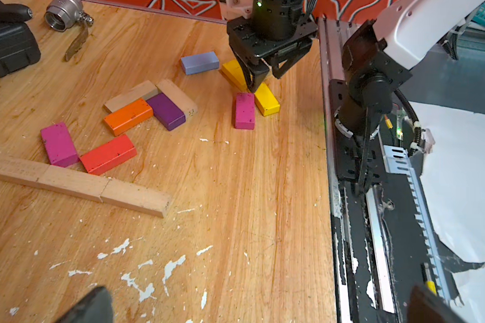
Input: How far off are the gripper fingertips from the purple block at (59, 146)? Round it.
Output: 38 centimeters
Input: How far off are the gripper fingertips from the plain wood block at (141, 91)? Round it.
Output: 42 centimeters
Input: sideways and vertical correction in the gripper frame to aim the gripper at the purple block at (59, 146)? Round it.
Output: left: 26 centimeters, then down: 10 centimeters
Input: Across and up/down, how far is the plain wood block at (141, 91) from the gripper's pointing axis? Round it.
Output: left: 18 centimeters, then down: 7 centimeters
